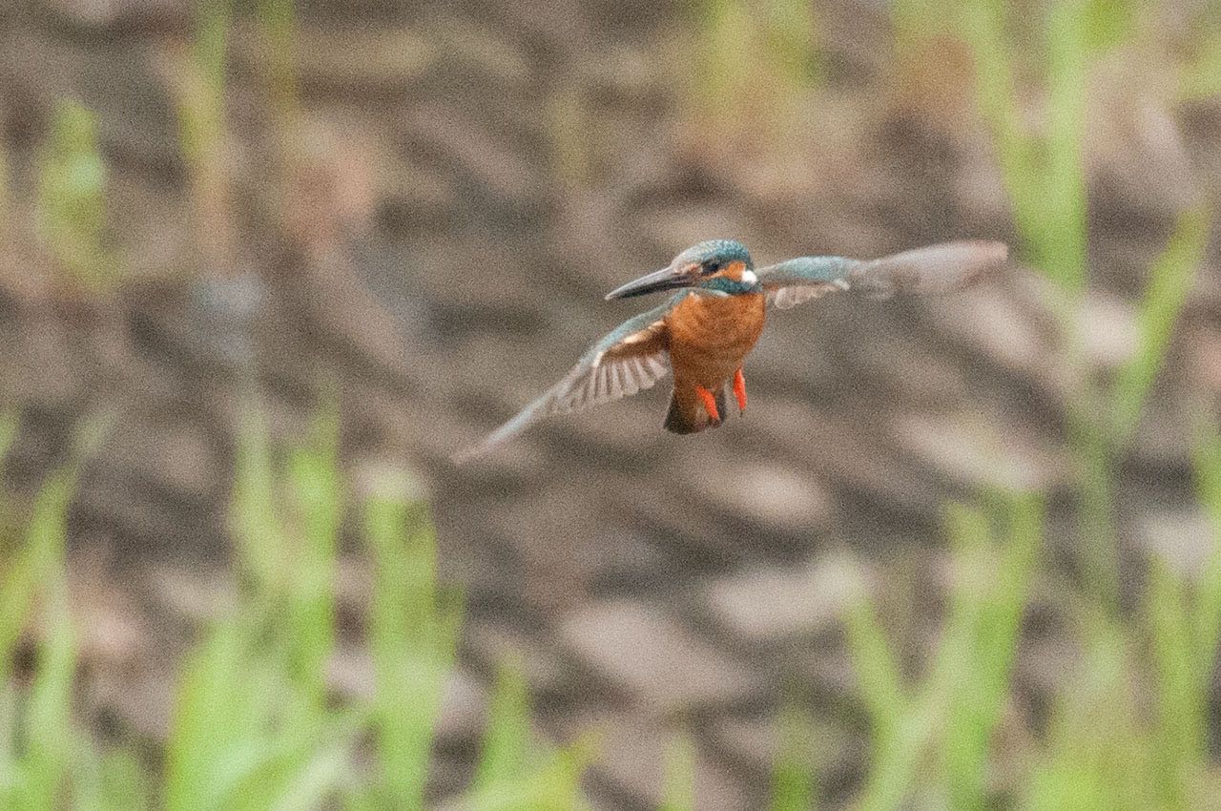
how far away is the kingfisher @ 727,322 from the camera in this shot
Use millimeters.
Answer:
Roughly 945 mm from the viewpoint.
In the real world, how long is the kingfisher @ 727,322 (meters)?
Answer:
Roughly 0.240 m at its longest.
